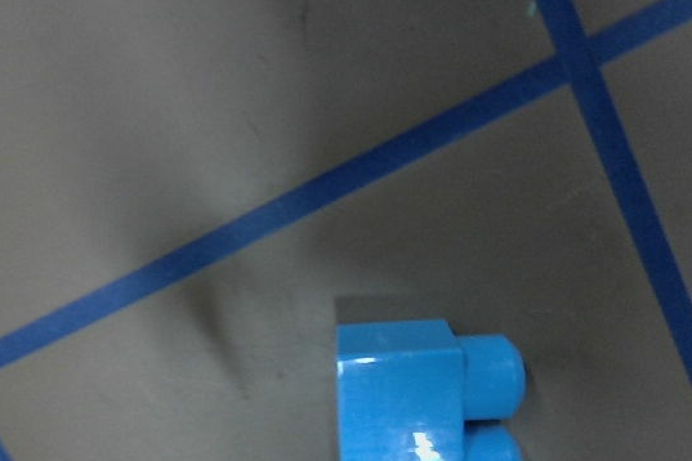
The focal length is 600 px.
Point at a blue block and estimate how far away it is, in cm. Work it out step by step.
Pixel: (413, 380)
Opposite edges: (340, 453), (518, 453)
Span in the image = 518 - 340 = 178 px
Actual span ≈ 5.7 cm
Distance = focal length × actual span / span in the image = 600 × 5.7 / 178 = 19.2 cm
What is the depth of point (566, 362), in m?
0.202
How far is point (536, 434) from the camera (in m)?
0.209
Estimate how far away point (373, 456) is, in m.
0.181
